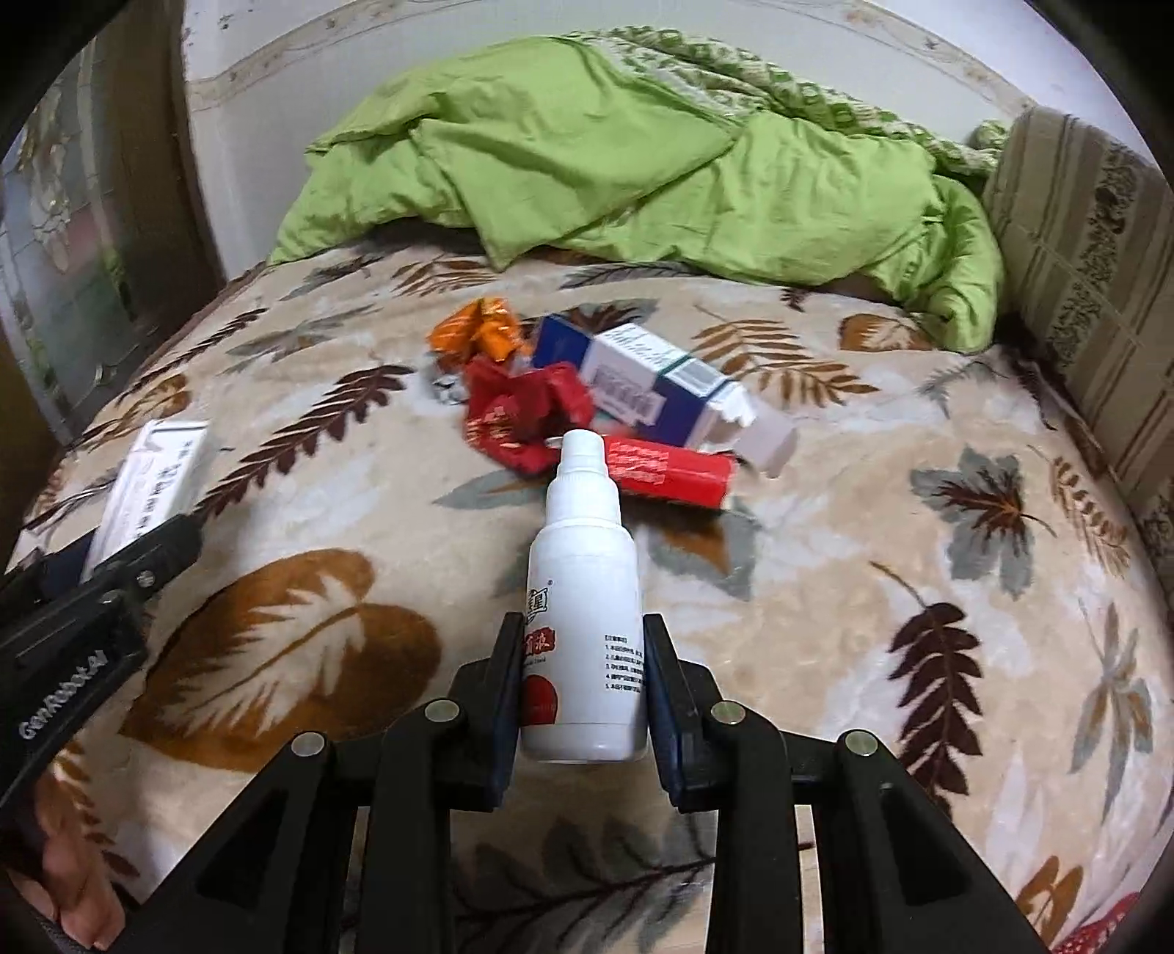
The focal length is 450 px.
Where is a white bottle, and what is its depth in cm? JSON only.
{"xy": [583, 622], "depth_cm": 9.8}
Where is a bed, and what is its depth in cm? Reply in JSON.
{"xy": [881, 588], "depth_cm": 18.1}
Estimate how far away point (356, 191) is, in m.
0.432
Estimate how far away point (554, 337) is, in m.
0.236
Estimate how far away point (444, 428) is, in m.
0.264
